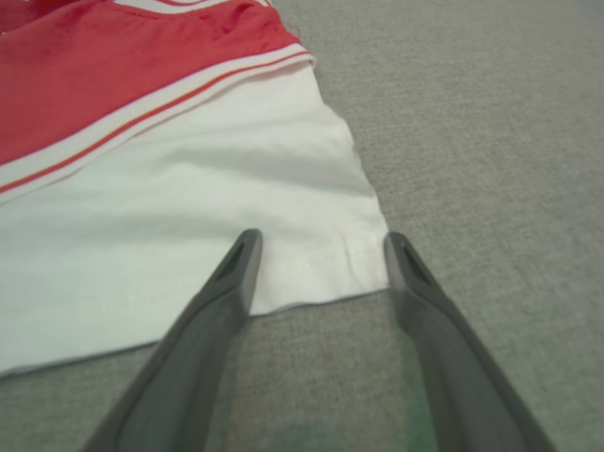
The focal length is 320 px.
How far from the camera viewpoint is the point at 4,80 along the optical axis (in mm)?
142

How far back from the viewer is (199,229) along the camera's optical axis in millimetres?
105

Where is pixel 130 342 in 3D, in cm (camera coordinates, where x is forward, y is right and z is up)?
(8.9, -4.7, -3.2)

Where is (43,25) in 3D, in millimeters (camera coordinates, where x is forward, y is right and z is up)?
(164, -134, 104)

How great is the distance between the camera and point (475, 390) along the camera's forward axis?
0.190 feet

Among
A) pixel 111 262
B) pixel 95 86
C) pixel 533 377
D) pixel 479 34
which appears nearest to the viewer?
pixel 533 377

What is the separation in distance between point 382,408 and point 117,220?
9.7cm

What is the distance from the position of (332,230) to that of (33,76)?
158 millimetres

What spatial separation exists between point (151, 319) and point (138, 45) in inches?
5.62

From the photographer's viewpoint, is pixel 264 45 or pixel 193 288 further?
pixel 264 45

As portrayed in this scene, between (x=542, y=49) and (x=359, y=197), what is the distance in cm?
15.7

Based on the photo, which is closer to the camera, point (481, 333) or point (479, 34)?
point (481, 333)

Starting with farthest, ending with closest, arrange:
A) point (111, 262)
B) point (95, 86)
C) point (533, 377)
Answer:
1. point (95, 86)
2. point (111, 262)
3. point (533, 377)

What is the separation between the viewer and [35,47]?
157mm

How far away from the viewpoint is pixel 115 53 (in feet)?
0.519

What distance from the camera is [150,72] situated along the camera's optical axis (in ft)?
0.478

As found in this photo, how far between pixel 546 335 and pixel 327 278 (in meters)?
0.066

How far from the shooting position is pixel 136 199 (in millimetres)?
108

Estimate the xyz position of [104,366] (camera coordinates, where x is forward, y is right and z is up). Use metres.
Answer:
(0.087, -0.053, -0.038)

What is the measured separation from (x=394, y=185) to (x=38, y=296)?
0.118m

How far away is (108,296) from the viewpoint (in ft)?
0.311

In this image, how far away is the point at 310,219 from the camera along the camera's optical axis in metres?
0.106

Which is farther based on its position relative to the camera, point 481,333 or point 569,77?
point 569,77
